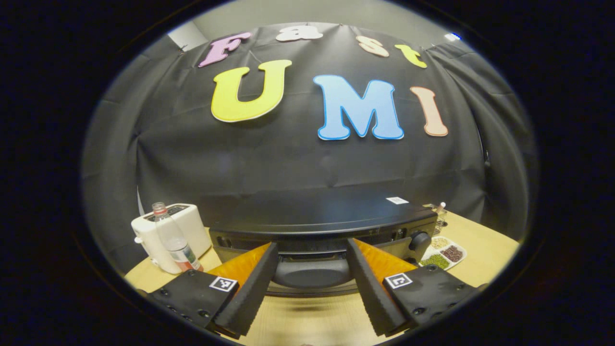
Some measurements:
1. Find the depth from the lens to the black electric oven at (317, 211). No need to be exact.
0.25 m
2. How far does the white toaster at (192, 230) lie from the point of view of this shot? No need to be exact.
0.33 m
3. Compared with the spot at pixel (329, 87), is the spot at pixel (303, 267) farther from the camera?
no
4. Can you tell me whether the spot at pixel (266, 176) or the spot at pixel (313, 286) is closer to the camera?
the spot at pixel (313, 286)
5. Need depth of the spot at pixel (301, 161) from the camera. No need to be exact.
0.53 m
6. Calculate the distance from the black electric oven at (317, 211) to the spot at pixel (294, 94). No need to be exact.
0.51 m
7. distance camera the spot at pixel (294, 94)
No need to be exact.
0.52 m
